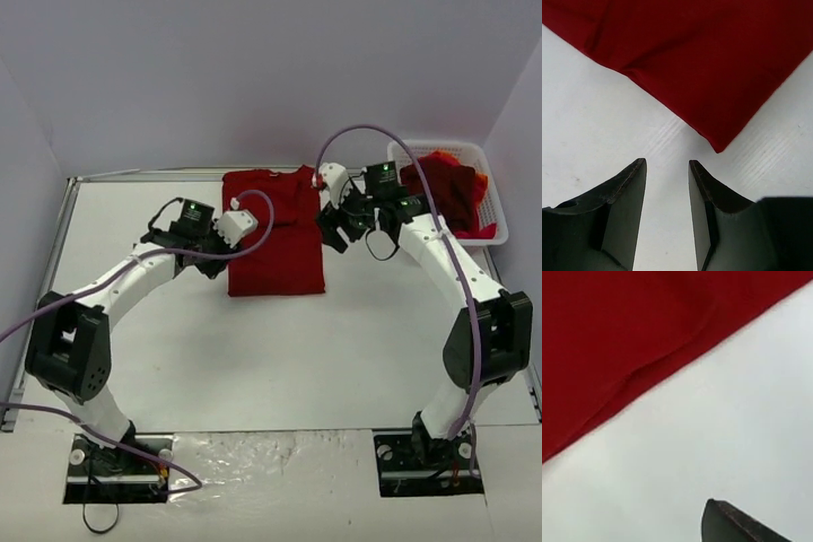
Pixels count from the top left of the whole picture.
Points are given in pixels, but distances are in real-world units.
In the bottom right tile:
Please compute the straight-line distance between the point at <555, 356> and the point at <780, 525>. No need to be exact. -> 7 in
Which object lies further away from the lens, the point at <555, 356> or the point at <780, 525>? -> the point at <780, 525>
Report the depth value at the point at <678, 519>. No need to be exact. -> 13 in
